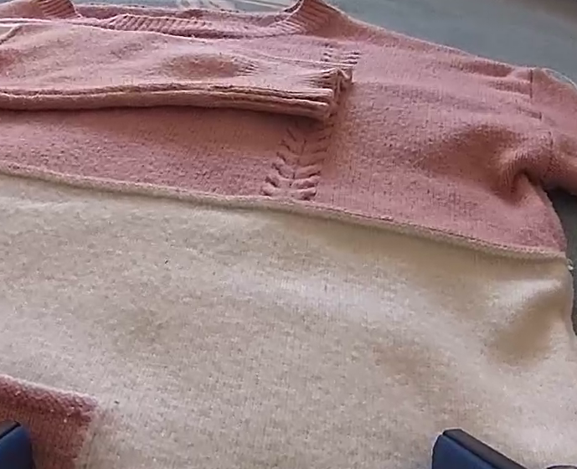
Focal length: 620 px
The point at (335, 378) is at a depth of 172mm.
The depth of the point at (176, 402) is 159mm.
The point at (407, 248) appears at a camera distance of 224mm.
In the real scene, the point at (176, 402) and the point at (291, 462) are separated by 35mm, point to point.
